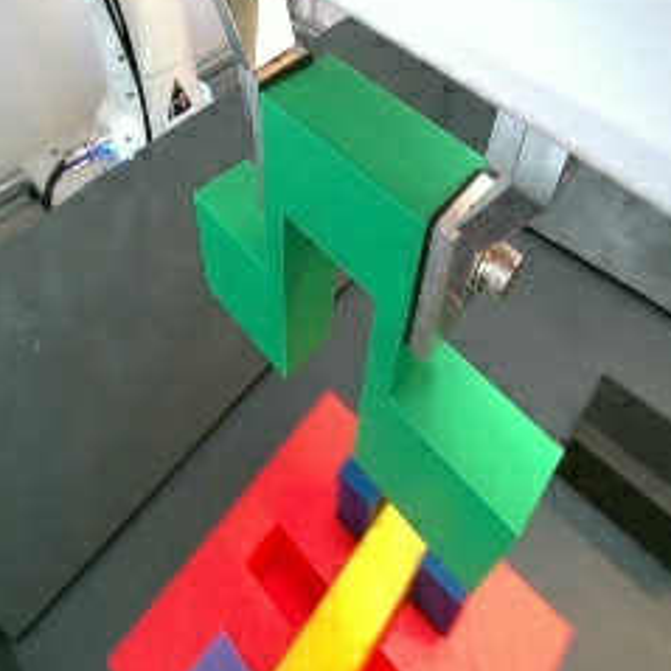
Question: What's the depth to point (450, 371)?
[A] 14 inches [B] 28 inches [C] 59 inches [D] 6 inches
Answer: [D]

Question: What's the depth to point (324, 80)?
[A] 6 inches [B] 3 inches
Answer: [A]

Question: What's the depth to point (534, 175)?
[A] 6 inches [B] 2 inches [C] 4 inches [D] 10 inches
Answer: [C]

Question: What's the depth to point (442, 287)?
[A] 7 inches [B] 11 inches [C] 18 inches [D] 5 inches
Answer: [D]

